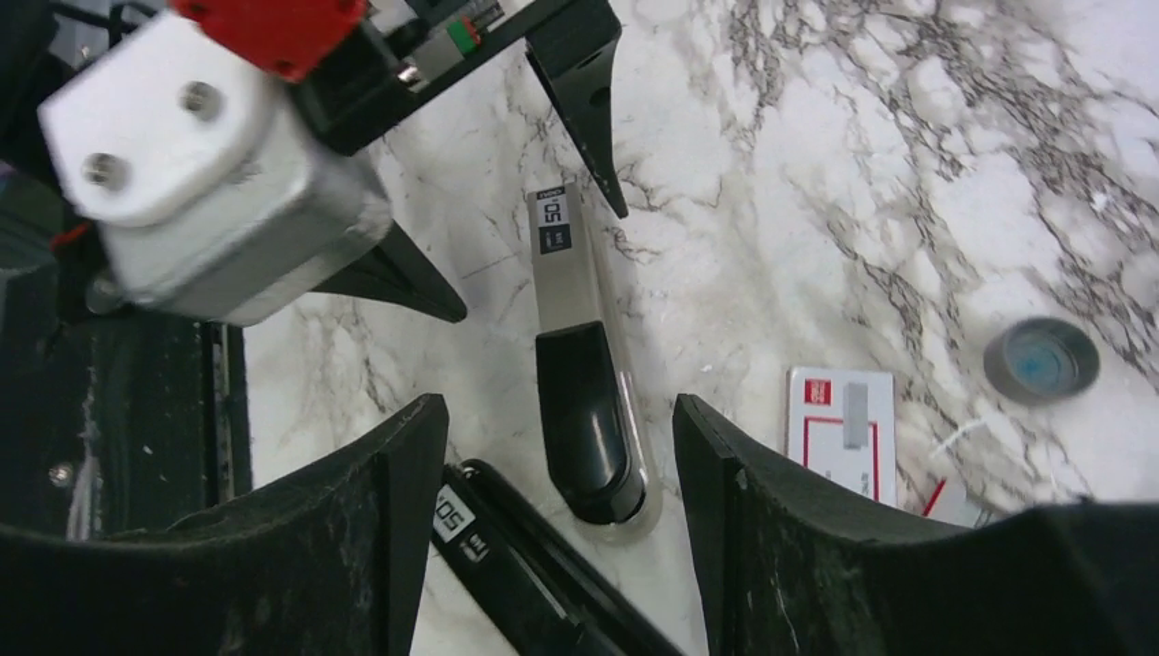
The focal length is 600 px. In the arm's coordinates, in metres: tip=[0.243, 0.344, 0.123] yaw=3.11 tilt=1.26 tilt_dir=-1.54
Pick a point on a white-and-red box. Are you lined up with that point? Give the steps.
White-and-red box: at (842, 444)
Spot straight below the gripper: (593, 443)
Error right in the image ≈ 0.088 m
Error up in the image ≈ 0.005 m
Image right, in the arm's axes = (cos(yaw), sin(yaw)) = (cos(3.11), sin(3.11)) = (-1.000, 0.032)
Image up, in the arm's axes = (-sin(yaw), cos(yaw)) = (-0.032, -1.000)
Move = error right * image right + error up * image up = 0.088 * (-1.000, 0.032) + 0.005 * (-0.032, -1.000) = (-0.088, -0.002) m
Goal = tip + move = (0.243, 0.344) + (-0.088, -0.002) = (0.155, 0.342) m
Distance to move = sqrt((-0.088)^2 + (-0.002)^2) = 0.088 m
Lined up (within 0.02 m)? 0.088 >= 0.02, so no
